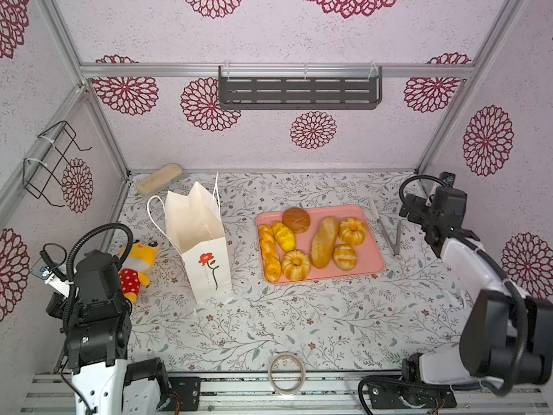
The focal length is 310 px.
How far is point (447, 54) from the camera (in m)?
0.934
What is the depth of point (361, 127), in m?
1.141
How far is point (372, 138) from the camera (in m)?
1.176
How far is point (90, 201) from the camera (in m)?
1.046
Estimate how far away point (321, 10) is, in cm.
83.7
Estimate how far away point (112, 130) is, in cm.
112.5
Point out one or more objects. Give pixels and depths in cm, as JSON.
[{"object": "short twisted fake bread", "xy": [285, 236], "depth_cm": 100.6}, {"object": "brown round fake bun", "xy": [295, 218], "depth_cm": 104.5}, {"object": "ring shaped fake bread", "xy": [352, 231], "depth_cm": 101.6}, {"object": "clear tape roll", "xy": [302, 365], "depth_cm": 77.8}]
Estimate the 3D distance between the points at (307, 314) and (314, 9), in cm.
83.3
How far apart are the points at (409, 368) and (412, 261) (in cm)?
38.6
